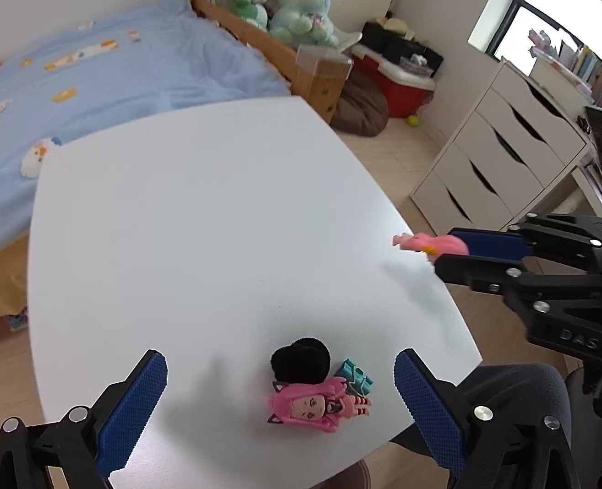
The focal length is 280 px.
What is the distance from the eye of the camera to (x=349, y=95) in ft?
4.10

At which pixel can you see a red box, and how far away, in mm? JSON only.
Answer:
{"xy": [396, 90], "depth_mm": 1256}

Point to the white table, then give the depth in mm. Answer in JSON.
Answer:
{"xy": [195, 223], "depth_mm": 211}

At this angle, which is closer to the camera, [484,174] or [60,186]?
[60,186]

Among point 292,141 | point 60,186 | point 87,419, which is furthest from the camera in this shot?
point 292,141

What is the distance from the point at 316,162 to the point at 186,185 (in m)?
0.13

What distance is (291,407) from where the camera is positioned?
140 millimetres

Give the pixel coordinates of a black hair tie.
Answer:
[300, 361]

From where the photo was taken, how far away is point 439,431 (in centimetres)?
6.5

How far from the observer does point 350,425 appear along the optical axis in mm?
157

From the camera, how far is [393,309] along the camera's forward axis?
213 mm

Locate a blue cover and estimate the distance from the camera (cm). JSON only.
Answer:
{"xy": [94, 81], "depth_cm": 45.3}

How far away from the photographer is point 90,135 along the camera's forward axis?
244 millimetres

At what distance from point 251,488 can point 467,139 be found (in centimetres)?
100.1

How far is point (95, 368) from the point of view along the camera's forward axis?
134mm

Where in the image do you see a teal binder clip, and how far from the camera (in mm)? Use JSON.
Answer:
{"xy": [353, 375], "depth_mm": 165}

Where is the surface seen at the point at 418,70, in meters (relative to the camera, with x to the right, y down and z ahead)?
(0.618, -0.920, 1.172)

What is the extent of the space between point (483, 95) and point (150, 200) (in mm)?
926

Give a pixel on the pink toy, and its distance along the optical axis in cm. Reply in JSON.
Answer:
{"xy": [429, 242], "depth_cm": 15.2}

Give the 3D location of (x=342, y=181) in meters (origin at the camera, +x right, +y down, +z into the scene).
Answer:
(0.042, -0.064, 0.279)

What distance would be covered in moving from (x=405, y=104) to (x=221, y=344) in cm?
160.0

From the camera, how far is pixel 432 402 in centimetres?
7.4

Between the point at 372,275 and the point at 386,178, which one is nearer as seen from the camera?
the point at 372,275
